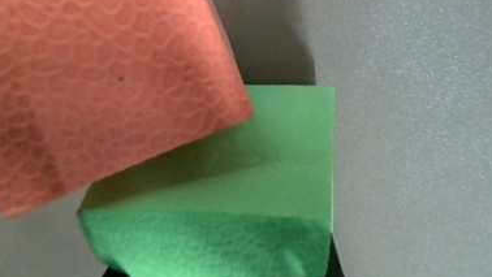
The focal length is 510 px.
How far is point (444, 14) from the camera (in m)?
0.167
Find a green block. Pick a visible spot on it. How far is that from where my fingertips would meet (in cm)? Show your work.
Where the fingertips would meet: pixel (230, 251), depth ≈ 16.4 cm
Green block: pixel (218, 225), depth ≈ 10.9 cm
Forward = object depth − fingertip depth = 10.9 − 16.4 = -5.5 cm
Right of the fingertips ≈ 0.1 cm
Down from the fingertips ≈ -2.6 cm
Straight-line distance = √(forward² + right² + down²) = √((-5.5)² + 0.1² + (-2.6)²) = 6.1 cm
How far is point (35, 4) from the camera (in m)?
0.096
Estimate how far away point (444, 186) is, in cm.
19.2
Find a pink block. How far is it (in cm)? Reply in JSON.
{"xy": [47, 24], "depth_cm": 9.7}
